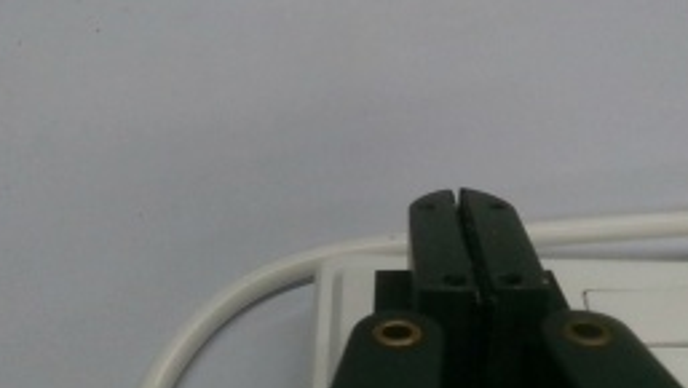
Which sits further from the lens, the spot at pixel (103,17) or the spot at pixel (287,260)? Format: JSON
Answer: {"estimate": "spot at pixel (103,17)"}
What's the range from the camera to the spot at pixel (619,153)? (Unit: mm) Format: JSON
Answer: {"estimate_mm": 191}
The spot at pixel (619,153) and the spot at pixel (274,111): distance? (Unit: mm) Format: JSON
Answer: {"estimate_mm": 119}
